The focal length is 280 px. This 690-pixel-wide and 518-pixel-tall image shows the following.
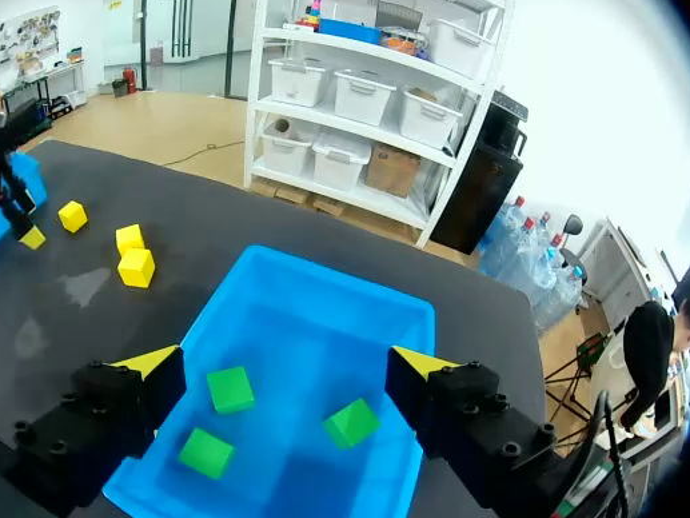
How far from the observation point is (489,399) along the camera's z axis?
0.07 m

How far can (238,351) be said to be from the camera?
22.9 centimetres

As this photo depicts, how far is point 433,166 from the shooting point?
1.54m

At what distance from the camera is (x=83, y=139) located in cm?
157.2

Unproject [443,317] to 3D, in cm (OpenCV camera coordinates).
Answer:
(12.4, 7.1, 33.2)

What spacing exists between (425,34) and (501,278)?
1292 mm

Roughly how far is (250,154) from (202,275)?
54.00 inches

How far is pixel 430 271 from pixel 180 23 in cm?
367.7

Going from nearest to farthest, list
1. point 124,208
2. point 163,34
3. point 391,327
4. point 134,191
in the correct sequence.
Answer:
point 391,327
point 124,208
point 134,191
point 163,34

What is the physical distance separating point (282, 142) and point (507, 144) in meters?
1.22

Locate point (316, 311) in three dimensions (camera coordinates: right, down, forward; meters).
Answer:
(-0.026, 0.050, 0.261)

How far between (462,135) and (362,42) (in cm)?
69.8

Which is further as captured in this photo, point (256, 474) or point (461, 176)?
point (461, 176)

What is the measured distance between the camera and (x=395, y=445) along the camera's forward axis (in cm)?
17.2

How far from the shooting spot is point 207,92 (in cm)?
264.2

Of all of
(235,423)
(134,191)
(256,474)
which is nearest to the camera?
(256,474)

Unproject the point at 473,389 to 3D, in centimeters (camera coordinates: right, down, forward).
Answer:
(3.9, 3.8, 7.1)

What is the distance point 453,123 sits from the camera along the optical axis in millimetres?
1140

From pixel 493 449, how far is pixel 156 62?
4.06m

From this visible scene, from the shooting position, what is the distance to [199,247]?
0.998ft

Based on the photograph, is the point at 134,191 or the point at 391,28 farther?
the point at 391,28

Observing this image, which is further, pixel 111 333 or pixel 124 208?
pixel 124 208

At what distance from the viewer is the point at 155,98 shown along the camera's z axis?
2420 mm
